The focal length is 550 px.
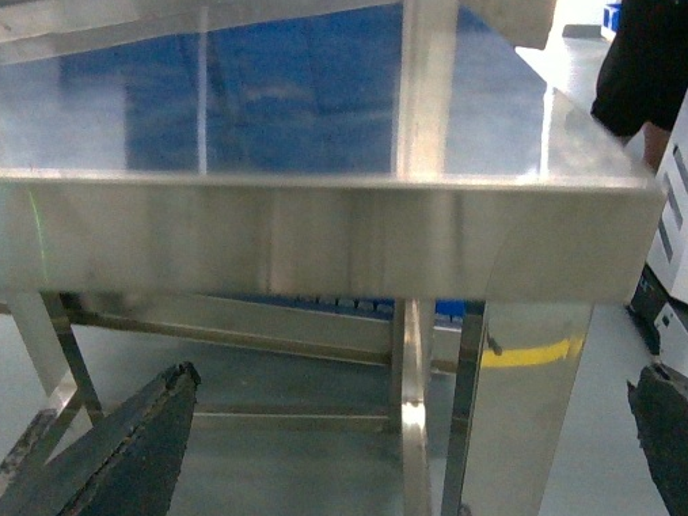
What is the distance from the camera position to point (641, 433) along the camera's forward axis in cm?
9.5

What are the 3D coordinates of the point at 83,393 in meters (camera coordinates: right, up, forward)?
(-0.466, -0.242, 0.981)

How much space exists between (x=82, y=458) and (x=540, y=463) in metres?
0.203

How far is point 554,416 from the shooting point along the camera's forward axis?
21.4 cm

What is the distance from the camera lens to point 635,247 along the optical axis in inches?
6.95

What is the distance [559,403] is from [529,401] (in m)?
0.012

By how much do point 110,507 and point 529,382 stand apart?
16.6 centimetres

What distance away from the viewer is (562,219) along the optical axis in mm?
171

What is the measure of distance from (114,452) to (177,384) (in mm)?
20

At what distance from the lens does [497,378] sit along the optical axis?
206 millimetres

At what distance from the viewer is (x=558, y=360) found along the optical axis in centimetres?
20.0

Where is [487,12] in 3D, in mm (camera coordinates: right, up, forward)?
(179, 307, 669)

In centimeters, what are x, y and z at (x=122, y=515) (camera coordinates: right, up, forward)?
(-3.2, -3.7, 7.9)

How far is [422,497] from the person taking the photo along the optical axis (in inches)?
32.26

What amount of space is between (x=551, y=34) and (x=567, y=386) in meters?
0.624

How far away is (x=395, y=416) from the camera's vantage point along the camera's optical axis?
104.5cm

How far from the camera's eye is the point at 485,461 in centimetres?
22.7
